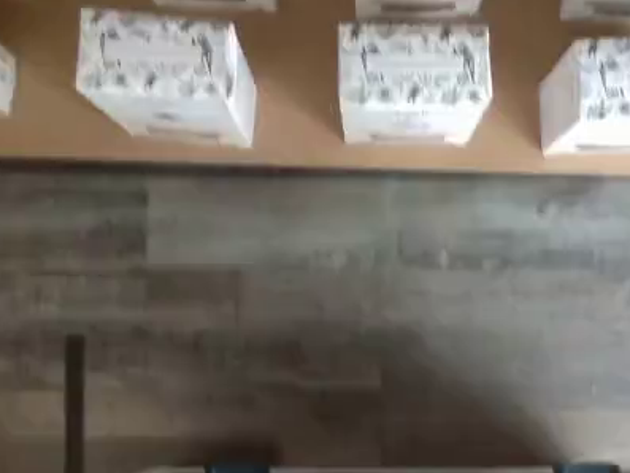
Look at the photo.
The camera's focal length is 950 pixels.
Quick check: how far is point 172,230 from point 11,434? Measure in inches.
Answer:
10.4
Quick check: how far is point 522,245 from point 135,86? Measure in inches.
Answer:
17.6
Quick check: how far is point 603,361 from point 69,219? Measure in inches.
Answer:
22.9
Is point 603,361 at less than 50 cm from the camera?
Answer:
no
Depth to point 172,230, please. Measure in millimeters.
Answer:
1022
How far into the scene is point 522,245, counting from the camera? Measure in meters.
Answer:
1.000
